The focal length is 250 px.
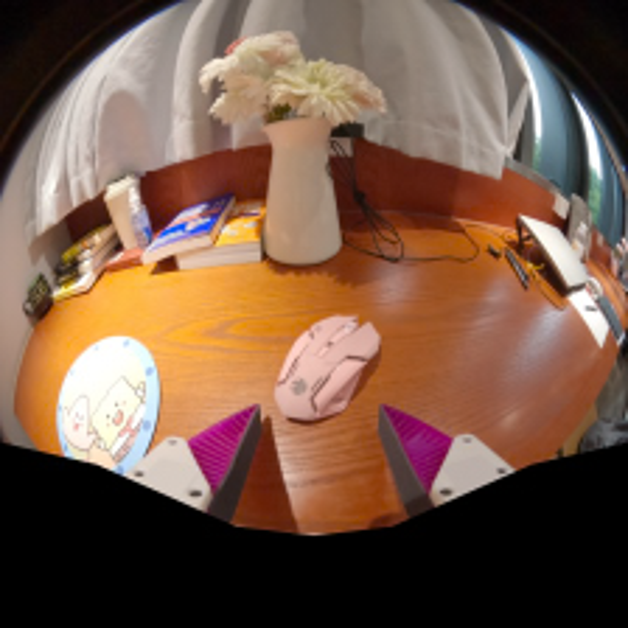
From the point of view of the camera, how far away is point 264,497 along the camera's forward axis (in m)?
0.147

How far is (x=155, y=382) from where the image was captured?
8.54 inches

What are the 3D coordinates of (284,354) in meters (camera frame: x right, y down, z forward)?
(-0.031, 0.043, 0.252)

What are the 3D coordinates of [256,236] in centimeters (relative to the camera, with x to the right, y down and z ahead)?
(-9.2, -12.0, 36.7)

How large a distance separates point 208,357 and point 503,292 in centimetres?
45.4

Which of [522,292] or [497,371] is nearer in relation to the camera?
[497,371]

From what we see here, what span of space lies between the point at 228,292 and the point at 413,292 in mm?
258

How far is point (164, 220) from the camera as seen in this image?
0.495m

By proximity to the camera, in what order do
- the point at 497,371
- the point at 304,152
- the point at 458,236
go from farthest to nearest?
the point at 458,236 → the point at 304,152 → the point at 497,371

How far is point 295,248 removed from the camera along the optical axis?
13.74 inches

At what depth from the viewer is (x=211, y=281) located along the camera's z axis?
0.348m

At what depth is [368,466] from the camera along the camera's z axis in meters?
0.167

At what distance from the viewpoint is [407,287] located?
333 mm

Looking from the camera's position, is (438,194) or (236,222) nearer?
(236,222)

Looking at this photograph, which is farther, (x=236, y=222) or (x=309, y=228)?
(x=236, y=222)

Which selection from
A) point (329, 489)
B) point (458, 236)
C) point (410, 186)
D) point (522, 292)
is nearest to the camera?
point (329, 489)

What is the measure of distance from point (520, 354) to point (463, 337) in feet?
0.319

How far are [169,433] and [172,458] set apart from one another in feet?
0.450

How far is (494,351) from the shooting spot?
243 mm

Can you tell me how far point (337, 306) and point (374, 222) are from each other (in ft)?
0.920

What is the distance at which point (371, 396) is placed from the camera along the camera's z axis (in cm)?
21.5

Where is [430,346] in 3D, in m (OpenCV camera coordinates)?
(0.131, 0.037, 0.255)

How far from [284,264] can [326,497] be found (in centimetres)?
31.8
